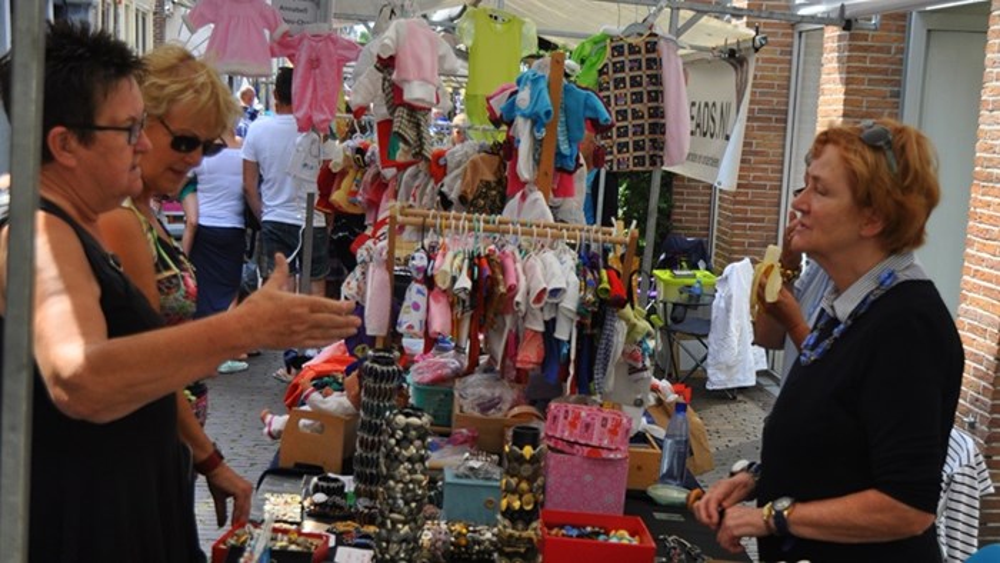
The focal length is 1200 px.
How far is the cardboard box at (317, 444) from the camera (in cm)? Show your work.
Edge pixels: (280, 439), (354, 447)
True size ≈ 26.0 cm
Size in the image = √((354 − 280)² + (447 − 439)²) = 74 px
Distance from the camera = focal length × true size / size in the image = 1200 × 26.0 / 74 = 421.6 cm
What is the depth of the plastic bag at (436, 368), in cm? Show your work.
Edge pixels: (409, 372), (464, 366)
True size ≈ 22.0 cm
Size in the image = √((464 − 409)² + (372 − 366)²) = 55 px
Distance from the camera = focal length × true size / size in the image = 1200 × 22.0 / 55 = 480.0 cm
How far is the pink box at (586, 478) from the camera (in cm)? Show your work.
Edge pixels: (545, 482), (626, 482)
True size ≈ 25.2 cm
Size in the image = 626 − 545 = 81 px
Distance from the camera = focal length × true size / size in the image = 1200 × 25.2 / 81 = 373.3 cm
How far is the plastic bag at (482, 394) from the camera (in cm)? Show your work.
Edge pixels: (454, 394), (518, 394)
True size ≈ 24.3 cm
Size in the image = 518 − 454 = 64 px
Distance from the camera = focal length × true size / size in the image = 1200 × 24.3 / 64 = 455.6 cm
